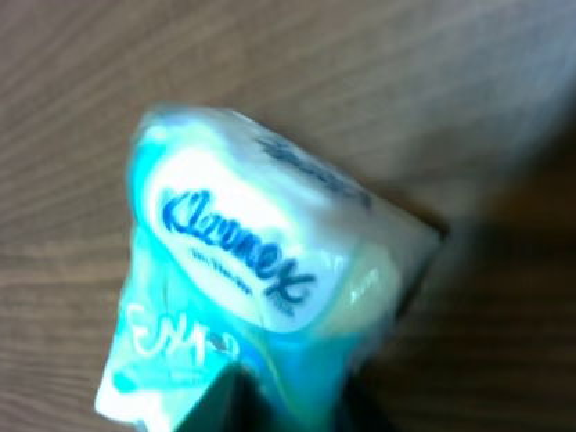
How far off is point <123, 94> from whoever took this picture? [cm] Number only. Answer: 13.2
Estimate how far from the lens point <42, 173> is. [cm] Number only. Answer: 15.1
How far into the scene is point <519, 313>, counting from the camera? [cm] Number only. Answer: 8.7
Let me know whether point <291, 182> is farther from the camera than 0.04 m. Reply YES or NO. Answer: YES
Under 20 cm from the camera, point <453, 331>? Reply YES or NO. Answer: YES
